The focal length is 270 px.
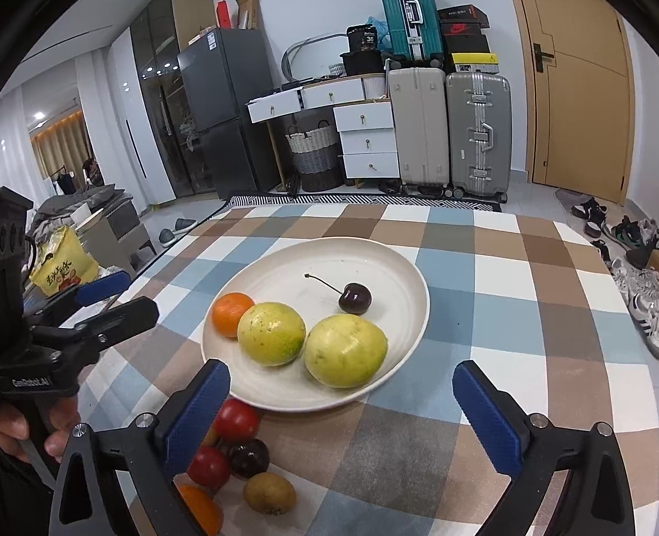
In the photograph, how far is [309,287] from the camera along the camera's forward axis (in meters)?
0.28

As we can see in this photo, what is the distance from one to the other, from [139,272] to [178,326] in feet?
5.58

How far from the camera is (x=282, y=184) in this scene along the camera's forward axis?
2111 mm

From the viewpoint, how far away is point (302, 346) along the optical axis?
20.9cm

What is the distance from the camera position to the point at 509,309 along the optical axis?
0.20 meters

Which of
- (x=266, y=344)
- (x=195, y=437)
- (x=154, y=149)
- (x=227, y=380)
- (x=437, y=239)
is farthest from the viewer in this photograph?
(x=154, y=149)

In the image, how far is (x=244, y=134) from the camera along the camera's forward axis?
5.793ft

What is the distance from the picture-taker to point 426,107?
1.20 meters

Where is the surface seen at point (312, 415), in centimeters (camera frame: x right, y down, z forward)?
(-1.3, 10.1, 16.8)

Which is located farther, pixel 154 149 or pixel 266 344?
pixel 154 149

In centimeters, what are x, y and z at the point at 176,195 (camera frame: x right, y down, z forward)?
(-174.7, -85.7, 269.5)

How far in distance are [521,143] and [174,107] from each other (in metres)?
2.89

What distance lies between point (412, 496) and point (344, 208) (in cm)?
39.3

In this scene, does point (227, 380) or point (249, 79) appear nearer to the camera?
point (227, 380)

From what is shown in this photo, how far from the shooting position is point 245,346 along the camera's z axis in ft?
0.61

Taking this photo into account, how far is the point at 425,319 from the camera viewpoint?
181 millimetres

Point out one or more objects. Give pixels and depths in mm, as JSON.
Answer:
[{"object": "dark cherry", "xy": [355, 298], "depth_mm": 223}, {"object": "cream plate", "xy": [400, 265], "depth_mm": 248}, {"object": "dark plum", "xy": [249, 458], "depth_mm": 128}, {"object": "brown kiwi", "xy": [270, 493], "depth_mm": 105}]

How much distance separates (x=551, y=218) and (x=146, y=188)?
4.01 m
